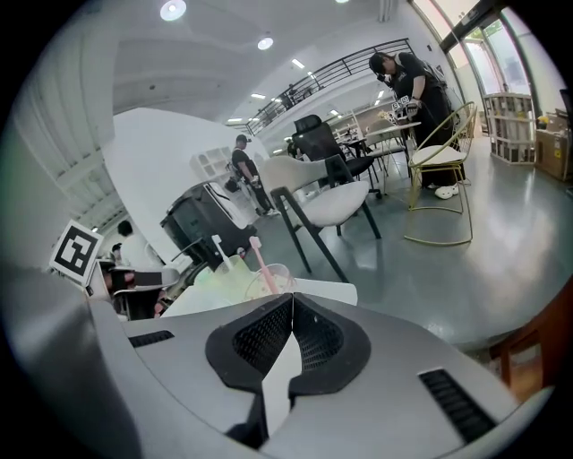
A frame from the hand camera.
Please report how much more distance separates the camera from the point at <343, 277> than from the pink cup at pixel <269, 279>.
That's about 40.4 cm.
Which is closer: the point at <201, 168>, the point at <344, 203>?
The point at <344, 203> is the nearer one.
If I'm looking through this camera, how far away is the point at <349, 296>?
Looks like 20.2 cm.
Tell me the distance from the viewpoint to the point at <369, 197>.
Estimated at 139.8 cm.
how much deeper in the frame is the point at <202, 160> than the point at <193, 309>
Around 190.8 cm, I think.
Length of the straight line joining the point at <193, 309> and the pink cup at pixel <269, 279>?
I'd say 39.1 cm.
